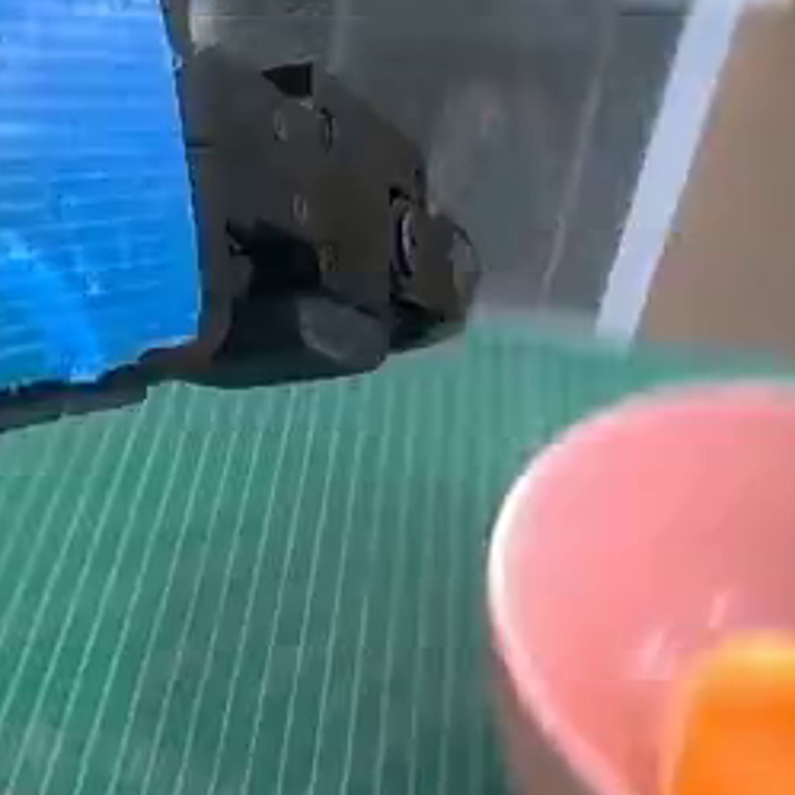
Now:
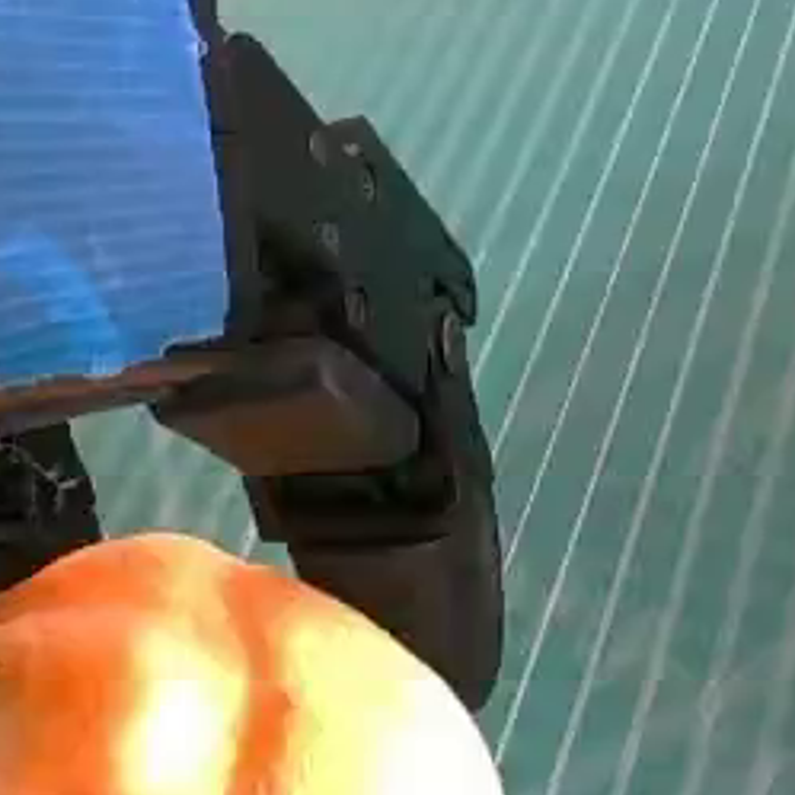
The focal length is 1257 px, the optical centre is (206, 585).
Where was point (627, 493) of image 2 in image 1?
[217, 710]
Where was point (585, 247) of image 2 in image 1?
[181, 557]
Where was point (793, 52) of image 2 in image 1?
[290, 439]
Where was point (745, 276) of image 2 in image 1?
[273, 579]
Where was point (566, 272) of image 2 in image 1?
[171, 573]
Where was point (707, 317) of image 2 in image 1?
[253, 604]
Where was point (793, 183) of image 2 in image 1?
[295, 523]
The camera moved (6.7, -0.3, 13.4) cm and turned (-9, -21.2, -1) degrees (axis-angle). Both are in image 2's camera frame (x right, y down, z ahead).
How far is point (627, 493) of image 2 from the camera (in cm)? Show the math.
Match in image 1: (217, 710)
Lens distortion: small
With the camera's turn undone = (217, 710) rotated by (9, 21.2, 1) degrees = (706, 516)
Parallax in x = 706 - 627 = 79 px
Pixels from centre = 706 - 206 = 500 px
Depth = (focal length * move right - pixels from centre * move ahead) / parallax = (1257 * 6.7 - 500 * 13.4) / 79 = (8421.9 - 6700) / 79 = 1721.9 / 79 = 21.8 cm
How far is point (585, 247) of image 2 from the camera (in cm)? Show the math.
Match in image 1: (181, 557)
Lens distortion: small
With the camera's turn undone = (181, 557) rotated by (9, 21.2, 1) degrees = (672, 350)
Parallax in y = 350 - 247 = 103 px
Pixels from centre = 350 - 585 = -235 px
Depth = (focal length * move down - pixels from centre * move ahead) / parallax = (1257 * (-0.3) - (-235) * 13.4) / 103 = (-377.1 - (-3149)) / 103 = 2771.9 / 103 = 26.9 cm
